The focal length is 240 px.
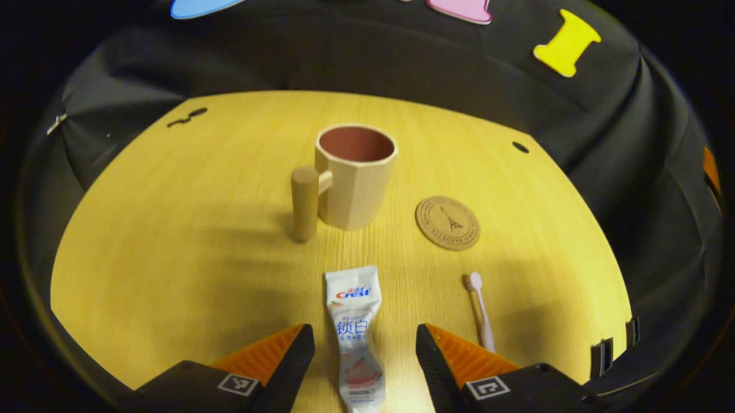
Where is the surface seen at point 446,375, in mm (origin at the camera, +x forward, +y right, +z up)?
(74, 35, -84)

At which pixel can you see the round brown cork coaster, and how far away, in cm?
(447, 223), 29.6 cm

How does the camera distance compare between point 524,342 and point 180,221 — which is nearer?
point 524,342

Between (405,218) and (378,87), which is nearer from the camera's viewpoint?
(405,218)

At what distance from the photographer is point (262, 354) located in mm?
86

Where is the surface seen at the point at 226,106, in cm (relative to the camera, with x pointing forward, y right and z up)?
(45.8, -34.6, 29.2)

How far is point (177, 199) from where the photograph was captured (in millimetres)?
257

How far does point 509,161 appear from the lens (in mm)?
449

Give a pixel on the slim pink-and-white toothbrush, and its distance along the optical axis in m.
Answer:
(479, 309), 0.217 m

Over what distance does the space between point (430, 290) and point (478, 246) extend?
0.334ft

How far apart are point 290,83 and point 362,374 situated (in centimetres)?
65.7

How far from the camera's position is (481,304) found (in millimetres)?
212

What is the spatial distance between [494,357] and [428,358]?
0.124ft

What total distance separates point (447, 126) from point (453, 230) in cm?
33.0

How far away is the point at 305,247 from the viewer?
0.242 m

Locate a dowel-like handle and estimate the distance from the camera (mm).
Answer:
(305, 206), 192 mm

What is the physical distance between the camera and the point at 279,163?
330 millimetres

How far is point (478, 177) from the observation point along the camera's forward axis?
1.253ft

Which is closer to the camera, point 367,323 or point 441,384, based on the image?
point 441,384

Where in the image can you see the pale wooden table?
[180, 249]

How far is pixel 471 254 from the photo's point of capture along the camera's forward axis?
0.267m
